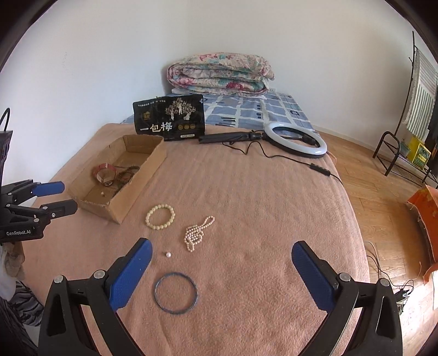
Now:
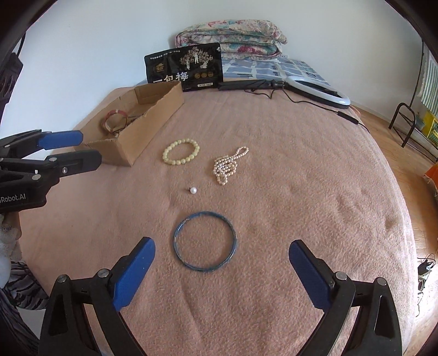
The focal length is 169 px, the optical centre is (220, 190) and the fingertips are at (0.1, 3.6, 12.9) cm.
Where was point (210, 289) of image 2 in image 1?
[179, 325]
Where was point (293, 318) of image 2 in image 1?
[236, 349]
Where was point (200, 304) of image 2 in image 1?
[172, 334]
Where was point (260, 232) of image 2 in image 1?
[215, 290]
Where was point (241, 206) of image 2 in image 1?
[203, 269]
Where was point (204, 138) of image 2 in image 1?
[180, 204]
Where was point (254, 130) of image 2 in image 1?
[223, 196]
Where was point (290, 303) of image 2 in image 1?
[234, 339]
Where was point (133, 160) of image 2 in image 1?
[122, 219]
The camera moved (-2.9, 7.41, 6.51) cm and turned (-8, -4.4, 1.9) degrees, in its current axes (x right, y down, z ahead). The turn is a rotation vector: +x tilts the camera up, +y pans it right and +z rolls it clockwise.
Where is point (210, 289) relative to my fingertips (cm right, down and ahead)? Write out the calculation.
Match in image 1: (179, 325)
Lens distortion: too large to triangulate
Depth by eye ≈ 14.6 cm
Right of the camera ≈ -1.0 cm
Down from the camera ≈ 9.8 cm
From the fingertips = (right, down, depth) − fingertips = (-1.0, 9.8, 14.6) − (0.1, 3.6, 12.9) = (-1.1, 6.2, 1.7) cm
Would closing now pinch that exact spot? no
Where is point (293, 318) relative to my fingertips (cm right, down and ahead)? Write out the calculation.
Match in image 1: (236, 349)
Lens distortion: too large to triangulate
Depth by eye ≈ 11.9 cm
Right of the camera ≈ 7.2 cm
Down from the camera ≈ 12.7 cm
From the fingertips = (right, down, depth) − fingertips = (7.2, 12.7, 11.9) − (0.1, 3.6, 12.9) = (7.1, 9.1, -1.0) cm
Would closing now pinch that exact spot? no
